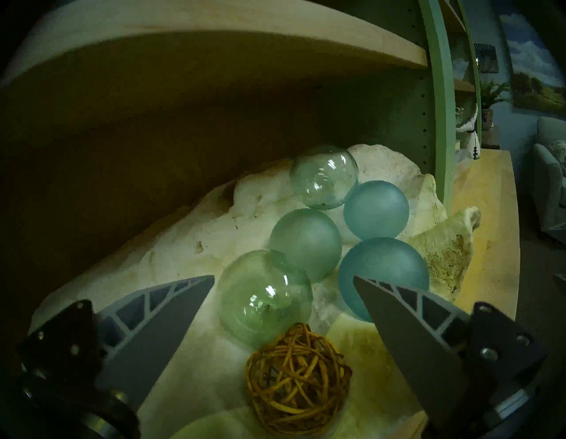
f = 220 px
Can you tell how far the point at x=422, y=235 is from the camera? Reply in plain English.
The point at x=422, y=235 sits 0.233 m from the camera.
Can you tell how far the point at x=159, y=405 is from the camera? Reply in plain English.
The point at x=159, y=405 sits 0.157 m from the camera.
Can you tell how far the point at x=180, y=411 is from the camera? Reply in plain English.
The point at x=180, y=411 sits 0.153 m from the camera.
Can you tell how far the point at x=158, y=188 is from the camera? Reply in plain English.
The point at x=158, y=188 sits 0.328 m from the camera.
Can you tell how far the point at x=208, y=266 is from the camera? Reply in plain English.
The point at x=208, y=266 sits 0.297 m from the camera.
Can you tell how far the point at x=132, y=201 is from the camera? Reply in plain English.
The point at x=132, y=201 sits 0.306 m from the camera.
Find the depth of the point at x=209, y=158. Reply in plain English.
From where the picture was taken, the point at x=209, y=158 is about 0.374 m away.
